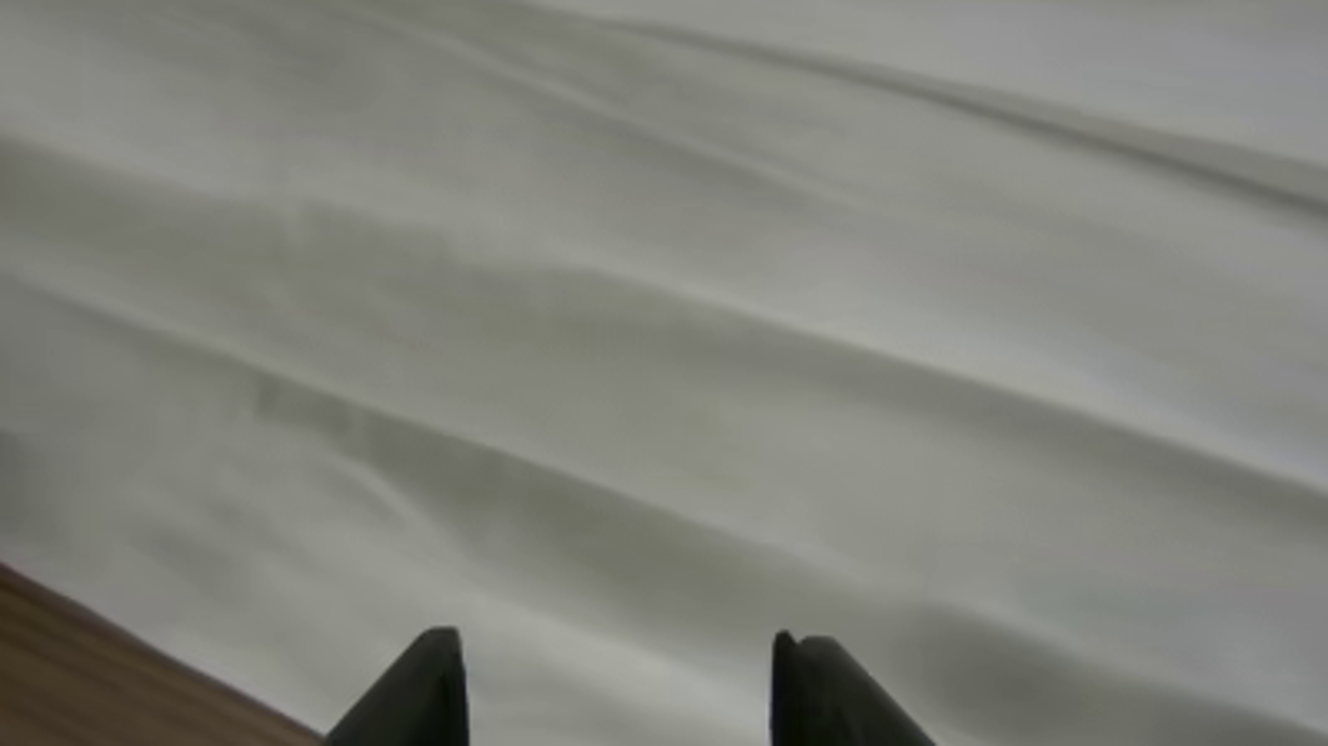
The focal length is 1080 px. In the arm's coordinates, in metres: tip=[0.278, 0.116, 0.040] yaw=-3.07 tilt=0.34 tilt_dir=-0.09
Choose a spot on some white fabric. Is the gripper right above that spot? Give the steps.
White fabric: pixel (607, 174)
Going straight down, the gripper lands at: (780, 415)
Error right in the image ≈ -0.024 m
Error up in the image ≈ 0.030 m
Image right, in the arm's axes = (cos(yaw), sin(yaw)) = (cos(-3.07), sin(-3.07)) = (-0.997, -0.072)
Image up, in the arm's axes = (-sin(yaw), cos(yaw)) = (0.072, -0.997)
Move = error right × image right + error up × image up = -0.024 × (-0.997, -0.072) + 0.030 × (0.072, -0.997) = (0.026, -0.028) m
Target = tip + move = (0.278, 0.116) + (0.026, -0.028) = (0.304, 0.088) m
Distance to move = √(0.026² + (-0.028)²) = 0.038 m
Lined up (within 0.02 m)? 0.038 ≥ 0.02, so no
